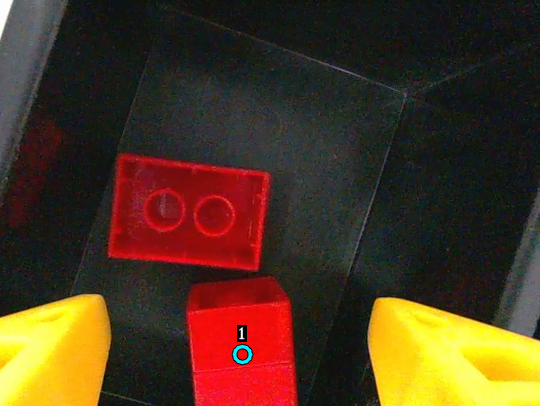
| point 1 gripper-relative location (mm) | right by 1, down by 32, forward by 16 |
